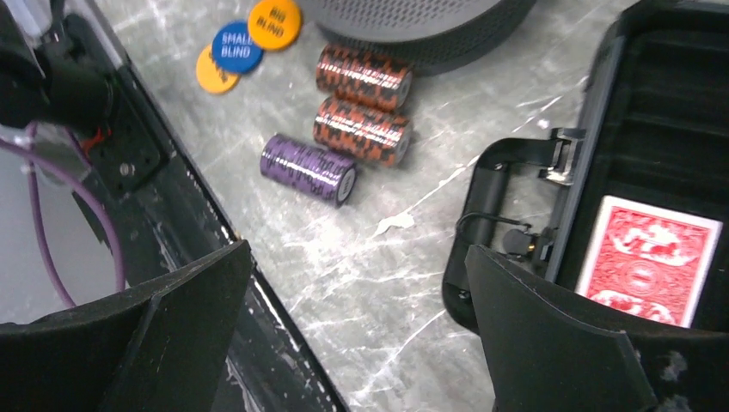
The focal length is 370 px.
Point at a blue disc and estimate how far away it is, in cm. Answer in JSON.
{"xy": [236, 51], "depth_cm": 33.2}
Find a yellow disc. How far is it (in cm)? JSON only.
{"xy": [274, 19], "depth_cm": 32.5}
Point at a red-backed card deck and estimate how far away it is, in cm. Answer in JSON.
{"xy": [652, 245], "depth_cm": 23.0}
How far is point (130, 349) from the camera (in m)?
0.08
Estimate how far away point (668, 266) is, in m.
0.23
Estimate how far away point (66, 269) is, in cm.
38.2
